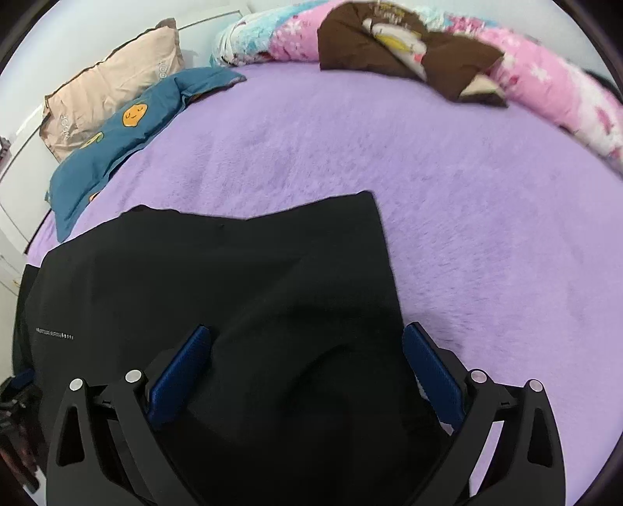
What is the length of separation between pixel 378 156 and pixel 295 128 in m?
0.123

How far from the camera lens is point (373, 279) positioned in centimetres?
13.3

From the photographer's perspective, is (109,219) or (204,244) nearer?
(204,244)

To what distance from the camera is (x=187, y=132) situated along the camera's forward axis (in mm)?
370

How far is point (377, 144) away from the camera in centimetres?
22.3

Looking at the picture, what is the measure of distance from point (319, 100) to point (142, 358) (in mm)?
388

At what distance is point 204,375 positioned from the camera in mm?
100

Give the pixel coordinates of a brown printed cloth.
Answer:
(397, 50)

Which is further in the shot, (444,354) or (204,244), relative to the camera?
(204,244)

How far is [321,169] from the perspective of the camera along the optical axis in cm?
21.4

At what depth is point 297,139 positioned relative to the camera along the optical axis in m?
0.254

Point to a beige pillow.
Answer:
(113,85)

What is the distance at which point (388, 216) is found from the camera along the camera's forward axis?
16.8 cm

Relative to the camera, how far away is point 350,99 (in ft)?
0.982

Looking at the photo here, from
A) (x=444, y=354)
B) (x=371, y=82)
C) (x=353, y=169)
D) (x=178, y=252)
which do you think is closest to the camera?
(x=444, y=354)

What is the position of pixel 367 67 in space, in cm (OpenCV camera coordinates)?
(12.7, -40.0, 36.2)

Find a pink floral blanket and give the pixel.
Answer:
(545, 85)

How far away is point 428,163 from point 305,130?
150 millimetres

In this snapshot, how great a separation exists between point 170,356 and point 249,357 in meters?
0.038

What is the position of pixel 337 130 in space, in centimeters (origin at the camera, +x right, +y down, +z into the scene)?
(3.7, -15.6, 25.1)
